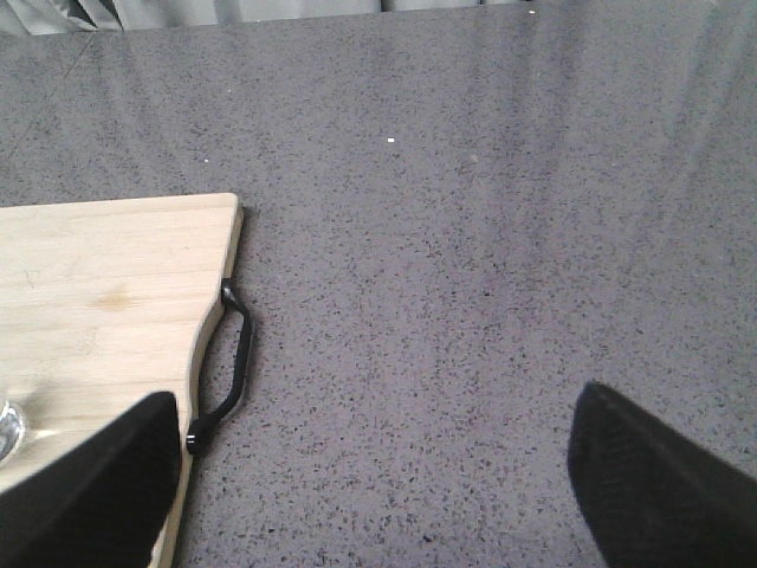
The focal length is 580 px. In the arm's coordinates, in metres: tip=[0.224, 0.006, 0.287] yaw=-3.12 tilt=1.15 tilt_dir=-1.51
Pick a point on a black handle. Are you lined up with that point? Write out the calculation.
Black handle: pixel (201, 428)
Spot straight below the gripper: below the picture
Error right in the picture ≈ -0.107 m
Error up in the picture ≈ 0.095 m
Picture right, in the arm's axes = (cos(yaw), sin(yaw)) = (cos(-3.12), sin(-3.12)) = (-1.000, -0.022)
Picture up, in the arm's axes = (-sin(yaw), cos(yaw)) = (0.022, -1.000)
Move = error right · picture right + error up · picture up = -0.107 · (-1.000, -0.022) + 0.095 · (0.022, -1.000) = (0.109, -0.093) m
Goal = tip + move = (0.224, 0.006) + (0.109, -0.093) = (0.333, -0.087) m
Length of the move = √(0.109² + (-0.093)²) = 0.143 m
Lined up (within 0.02 m)? 0.143 ≥ 0.02, so no
